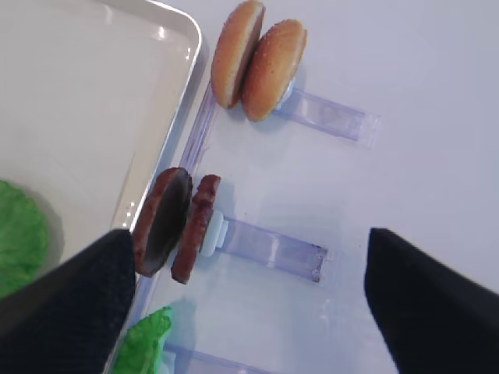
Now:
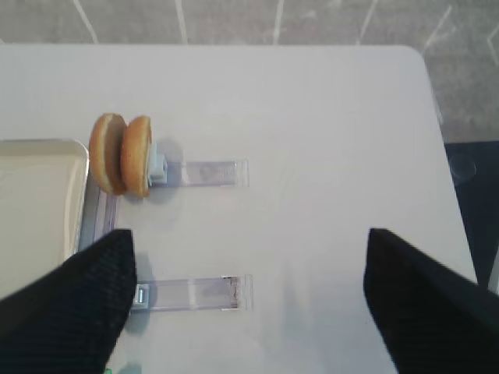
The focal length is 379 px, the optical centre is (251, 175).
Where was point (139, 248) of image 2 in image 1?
[227, 175]
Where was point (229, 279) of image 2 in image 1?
[318, 248]
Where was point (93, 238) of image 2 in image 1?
[177, 144]
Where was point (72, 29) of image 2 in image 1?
out of view
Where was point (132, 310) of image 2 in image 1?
[202, 243]
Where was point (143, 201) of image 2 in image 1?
[244, 122]
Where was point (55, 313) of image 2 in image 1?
on the gripper
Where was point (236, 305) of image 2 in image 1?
[318, 280]
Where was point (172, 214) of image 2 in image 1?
[274, 150]
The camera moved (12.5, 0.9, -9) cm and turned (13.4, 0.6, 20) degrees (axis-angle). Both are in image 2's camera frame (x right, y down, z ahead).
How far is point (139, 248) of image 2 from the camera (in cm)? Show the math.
In image 1: (227, 175)
Lens distortion: small
Corrected for the turn = (227, 175) rotated by (-13.4, -0.6, -20) degrees = (239, 273)
Disparity in x = 239 − 139 = 100 px
Pixels from centre = 239 − 251 = -12 px
Depth = (focal length × move right − pixels from centre × move ahead) ÷ disparity = (379 × 12.5 − (-12) × (-9)) ÷ 100 = (4737.5 − 108) ÷ 100 = 4629.5 ÷ 100 = 46.3 cm
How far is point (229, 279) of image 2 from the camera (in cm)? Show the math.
In image 1: (318, 248)
Lens distortion: small
Corrected for the turn = (318, 248) rotated by (-13.4, -0.6, -20) degrees = (357, 314)
Disparity in x = 357 − 229 = 128 px
Pixels from centre = 357 − 251 = 106 px
Depth = (focal length × move right − pixels from centre × move ahead) ÷ disparity = (379 × 12.5 − 106 × (-9)) ÷ 128 = (4737.5 − (-954)) ÷ 128 = 5691.5 ÷ 128 = 44.5 cm
